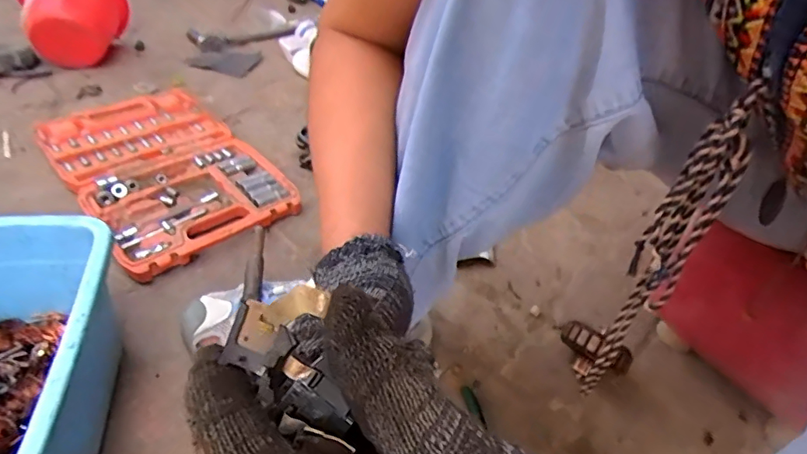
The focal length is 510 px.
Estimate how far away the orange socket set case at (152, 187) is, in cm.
76.6
